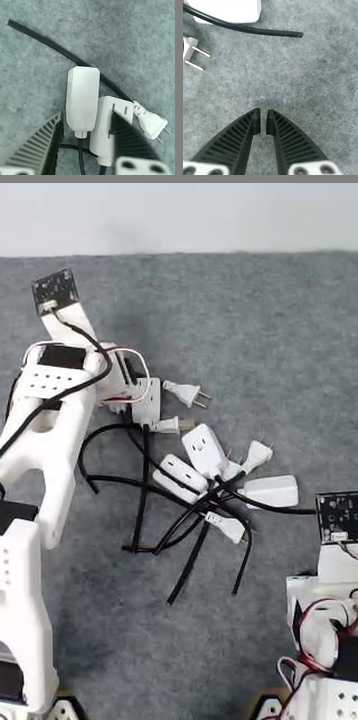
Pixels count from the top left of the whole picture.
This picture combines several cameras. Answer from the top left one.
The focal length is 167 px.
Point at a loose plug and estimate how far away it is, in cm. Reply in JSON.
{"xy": [150, 123], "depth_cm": 16.3}
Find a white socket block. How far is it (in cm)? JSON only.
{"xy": [82, 95], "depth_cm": 12.8}
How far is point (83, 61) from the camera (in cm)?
15.4
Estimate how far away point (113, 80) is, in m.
0.165
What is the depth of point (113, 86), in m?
0.162
